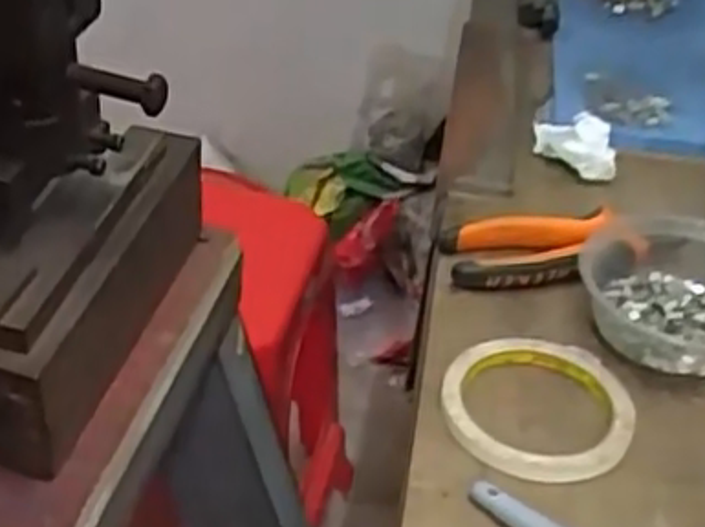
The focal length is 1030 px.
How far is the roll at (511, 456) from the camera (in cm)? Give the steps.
Edge pixels: (443, 410), (636, 410)
True size: about 10.1 cm
Size in pixels = 636 - 443 = 193 px
Distance = focal length * true size / size in pixels = 1030 * 10.1 / 193 = 53.9 cm
